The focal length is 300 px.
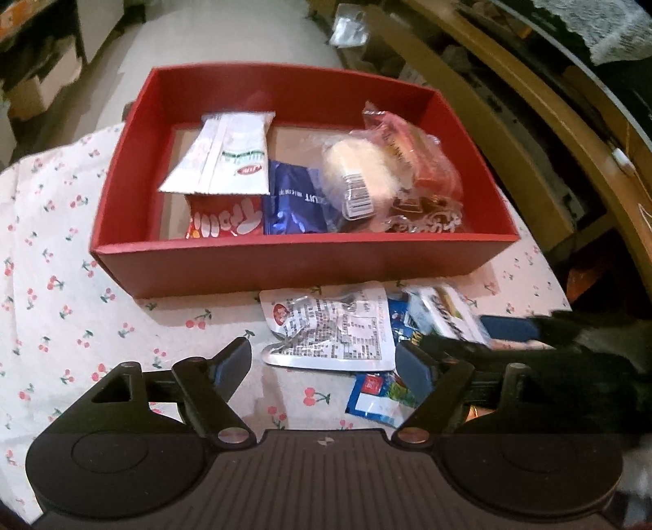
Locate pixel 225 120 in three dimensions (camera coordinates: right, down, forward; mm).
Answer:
(-84, -128, 219)

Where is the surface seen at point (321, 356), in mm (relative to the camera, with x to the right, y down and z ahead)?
(-3, 51, 188)

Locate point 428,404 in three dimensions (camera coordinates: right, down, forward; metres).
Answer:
(0.027, 0.035, 0.074)

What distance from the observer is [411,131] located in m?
0.204

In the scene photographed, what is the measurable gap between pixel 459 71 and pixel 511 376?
1.773ft

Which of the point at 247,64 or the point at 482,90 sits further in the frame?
the point at 482,90

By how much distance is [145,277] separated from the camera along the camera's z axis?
0.154 meters

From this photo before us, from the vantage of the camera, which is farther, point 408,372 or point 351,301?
point 351,301

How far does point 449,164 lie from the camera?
0.691 feet

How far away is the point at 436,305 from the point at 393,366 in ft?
0.167

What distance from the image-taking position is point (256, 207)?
201 millimetres

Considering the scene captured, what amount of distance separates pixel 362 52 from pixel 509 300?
788 mm

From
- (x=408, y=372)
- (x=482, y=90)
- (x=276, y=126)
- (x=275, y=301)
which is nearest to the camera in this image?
(x=408, y=372)

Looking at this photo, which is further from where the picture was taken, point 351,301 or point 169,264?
point 351,301

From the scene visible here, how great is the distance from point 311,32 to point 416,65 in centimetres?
90.9

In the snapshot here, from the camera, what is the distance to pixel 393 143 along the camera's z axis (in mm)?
199

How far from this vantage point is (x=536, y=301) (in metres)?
0.278

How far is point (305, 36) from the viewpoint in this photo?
1001mm

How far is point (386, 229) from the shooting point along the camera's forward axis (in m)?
0.206

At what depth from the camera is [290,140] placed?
27.3 centimetres

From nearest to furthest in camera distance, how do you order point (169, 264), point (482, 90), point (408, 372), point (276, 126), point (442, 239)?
1. point (408, 372)
2. point (169, 264)
3. point (442, 239)
4. point (276, 126)
5. point (482, 90)

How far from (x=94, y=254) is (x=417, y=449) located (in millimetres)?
159

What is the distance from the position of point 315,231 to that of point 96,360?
0.177 metres
